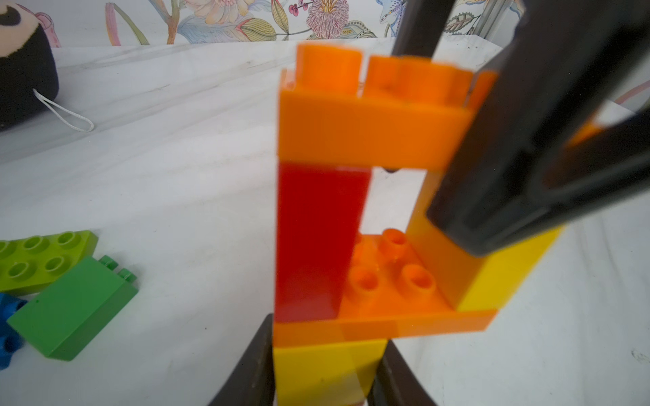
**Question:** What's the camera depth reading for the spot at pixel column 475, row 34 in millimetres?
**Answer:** In this image, the depth of the spot at pixel column 475, row 34 is roughly 637 mm.

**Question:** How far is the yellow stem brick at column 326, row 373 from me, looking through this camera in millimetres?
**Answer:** The distance between the camera and the yellow stem brick at column 326, row 373 comes out to 70 mm.

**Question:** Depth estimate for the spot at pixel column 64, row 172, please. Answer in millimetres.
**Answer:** The spot at pixel column 64, row 172 is at a depth of 184 mm.

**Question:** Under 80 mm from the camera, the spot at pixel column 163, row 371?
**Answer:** No.

